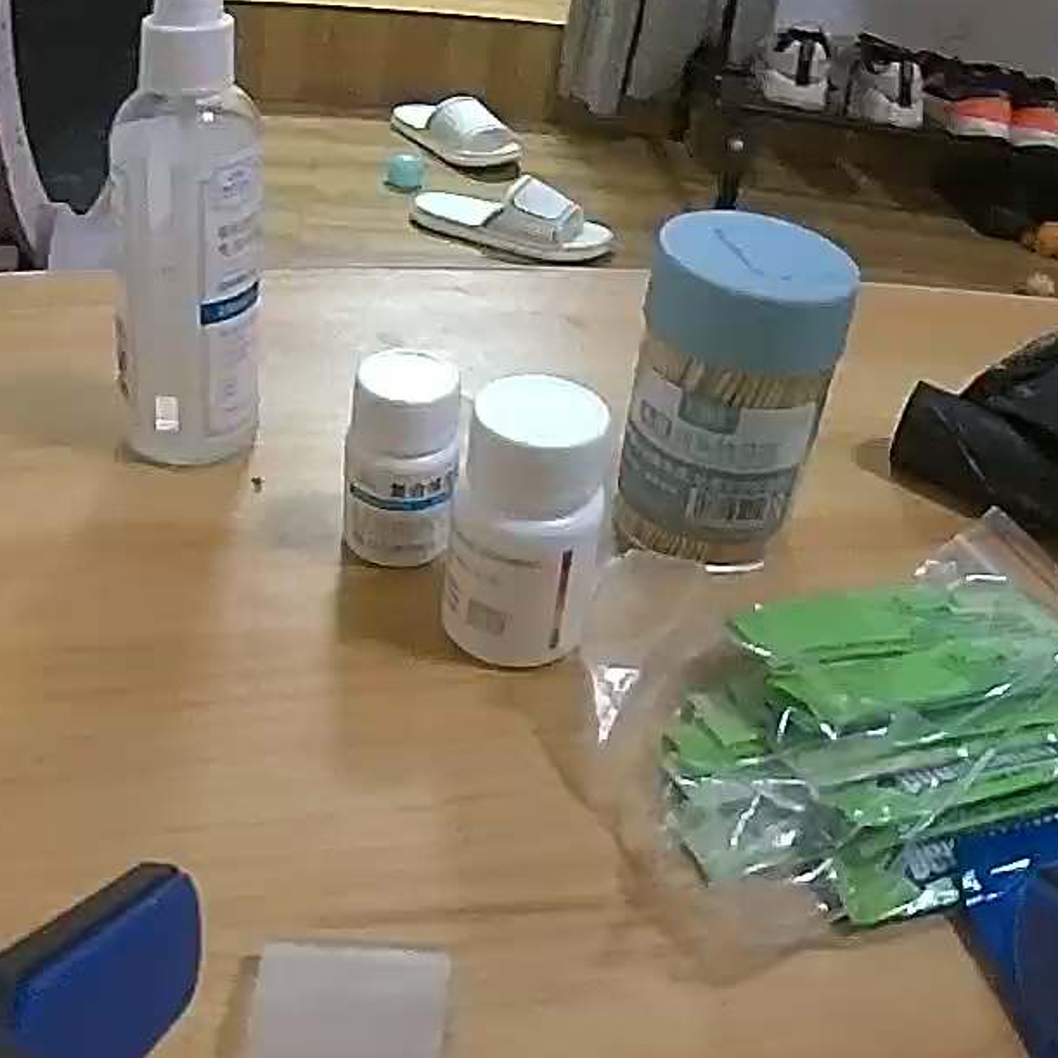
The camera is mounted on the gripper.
<question>Which of the spray bottle near (186, 222) or the toothpick jar would come nearer the other if slid leftward in the camera's view?</question>
<answer>the toothpick jar</answer>
<question>A mislabeled point sits on the toothpick jar although it was supposed to mark the spray bottle near (186, 222). Is the mistake an offset to the right or left?</question>
<answer>right</answer>
